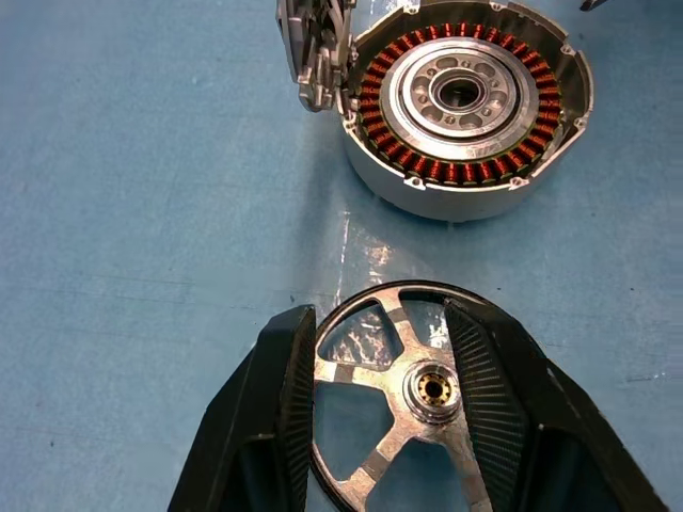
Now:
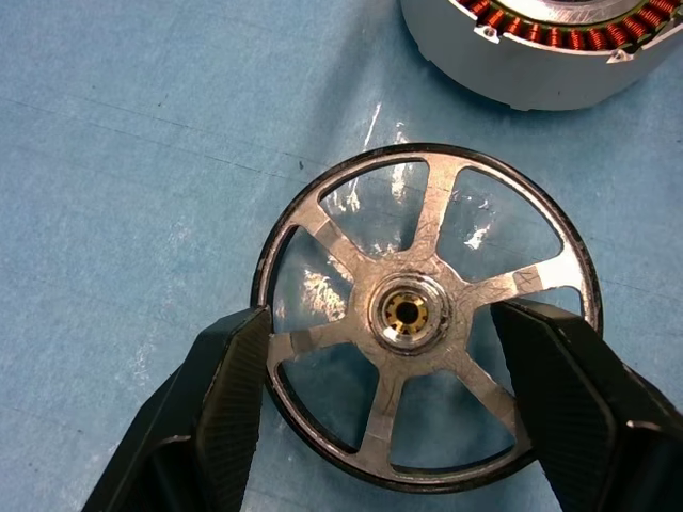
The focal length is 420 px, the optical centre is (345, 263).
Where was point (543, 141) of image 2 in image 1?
[483, 237]
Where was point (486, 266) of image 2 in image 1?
hidden
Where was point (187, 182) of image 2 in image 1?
[204, 332]
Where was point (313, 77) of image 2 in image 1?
[288, 221]
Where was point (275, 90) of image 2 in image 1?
[260, 238]
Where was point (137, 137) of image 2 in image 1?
[157, 300]
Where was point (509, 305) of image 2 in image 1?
on the gripper
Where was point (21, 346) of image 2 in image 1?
[96, 498]
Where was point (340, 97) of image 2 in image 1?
[313, 234]
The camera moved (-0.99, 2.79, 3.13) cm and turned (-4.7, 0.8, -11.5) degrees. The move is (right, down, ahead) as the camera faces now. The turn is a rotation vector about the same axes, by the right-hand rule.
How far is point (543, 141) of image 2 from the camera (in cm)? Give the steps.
Same point in image 1: (483, 237)
Lens distortion: small
Without the rotation = (483, 237) rotated by (4.7, -0.8, 11.5) degrees = (483, 230)
Disparity in y = 230 - 141 = 89 px
Pixels from centre = 230 - 263 = -33 px
Depth = (focal length × move down - pixels from centre × move ahead) / disparity = (420 × 2.79 - (-33) × 3.13) / 89 = (1171.8 - (-103.29)) / 89 = 1275.09 / 89 = 14.3 cm
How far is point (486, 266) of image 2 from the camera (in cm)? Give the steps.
Same point in image 1: hidden, so can't triangulate
Depth by eye ≈ 12.8 cm
